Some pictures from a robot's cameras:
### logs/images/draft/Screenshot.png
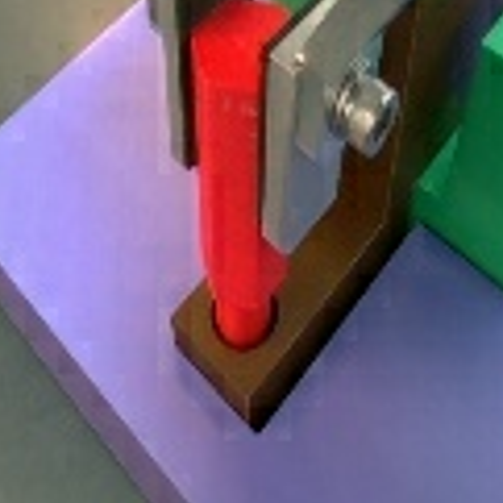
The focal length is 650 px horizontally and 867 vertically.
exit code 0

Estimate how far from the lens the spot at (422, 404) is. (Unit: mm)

179

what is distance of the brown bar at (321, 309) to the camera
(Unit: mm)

183

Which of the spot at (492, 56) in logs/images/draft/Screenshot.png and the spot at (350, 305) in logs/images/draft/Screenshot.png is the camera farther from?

spot at (350, 305) in logs/images/draft/Screenshot.png

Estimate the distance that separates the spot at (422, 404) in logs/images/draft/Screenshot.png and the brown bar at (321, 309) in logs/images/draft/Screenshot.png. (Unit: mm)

33

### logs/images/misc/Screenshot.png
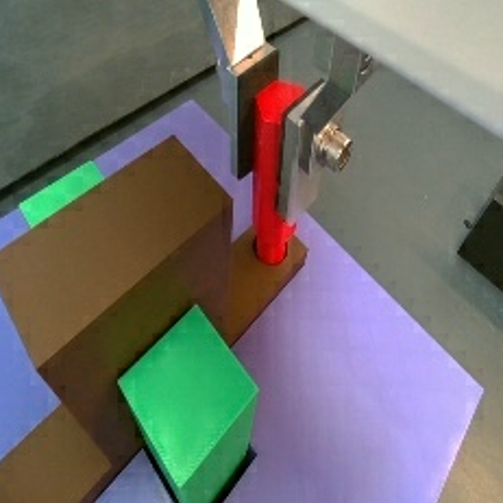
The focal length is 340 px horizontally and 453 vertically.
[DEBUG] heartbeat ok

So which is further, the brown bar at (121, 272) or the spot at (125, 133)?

spot at (125, 133)

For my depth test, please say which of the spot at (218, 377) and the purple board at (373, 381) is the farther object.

purple board at (373, 381)

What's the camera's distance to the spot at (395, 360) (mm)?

170

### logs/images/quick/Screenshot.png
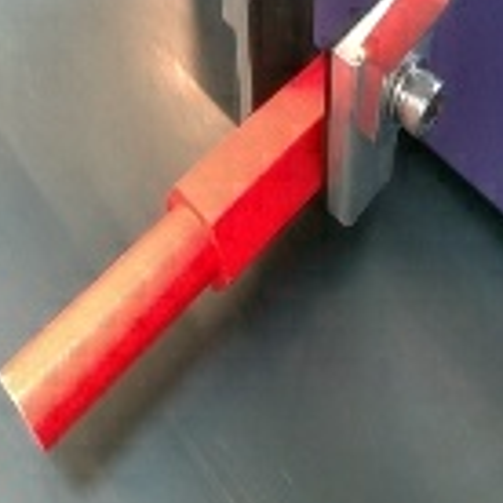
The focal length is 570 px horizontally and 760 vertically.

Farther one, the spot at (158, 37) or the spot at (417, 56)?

spot at (158, 37)

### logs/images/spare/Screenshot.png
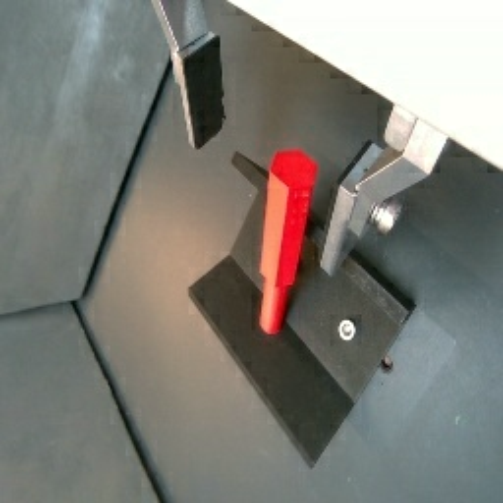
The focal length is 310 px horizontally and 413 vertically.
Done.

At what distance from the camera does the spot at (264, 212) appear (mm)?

229

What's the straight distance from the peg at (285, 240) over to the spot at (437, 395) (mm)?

111

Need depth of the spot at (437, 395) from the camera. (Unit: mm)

170

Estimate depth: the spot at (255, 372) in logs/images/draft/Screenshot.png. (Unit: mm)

173

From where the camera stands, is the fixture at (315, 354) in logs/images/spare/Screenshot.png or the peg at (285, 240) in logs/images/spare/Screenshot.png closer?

peg

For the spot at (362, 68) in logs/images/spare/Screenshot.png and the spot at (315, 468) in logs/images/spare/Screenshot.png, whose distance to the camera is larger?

spot at (315, 468) in logs/images/spare/Screenshot.png

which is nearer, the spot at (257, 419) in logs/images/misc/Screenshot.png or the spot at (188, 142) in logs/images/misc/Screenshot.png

spot at (257, 419) in logs/images/misc/Screenshot.png

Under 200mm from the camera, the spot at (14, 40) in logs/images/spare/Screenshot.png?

no

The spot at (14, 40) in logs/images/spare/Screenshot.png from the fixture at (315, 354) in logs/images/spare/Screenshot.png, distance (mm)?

336

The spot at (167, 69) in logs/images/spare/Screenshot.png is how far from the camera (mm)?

304

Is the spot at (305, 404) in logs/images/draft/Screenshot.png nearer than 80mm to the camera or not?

no

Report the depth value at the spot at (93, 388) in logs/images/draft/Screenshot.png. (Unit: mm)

188

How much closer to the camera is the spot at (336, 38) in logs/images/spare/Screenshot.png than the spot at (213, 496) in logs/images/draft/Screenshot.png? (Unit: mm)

103

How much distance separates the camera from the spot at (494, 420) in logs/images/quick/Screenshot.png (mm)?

130

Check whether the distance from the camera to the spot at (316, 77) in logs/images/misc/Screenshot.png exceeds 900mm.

no

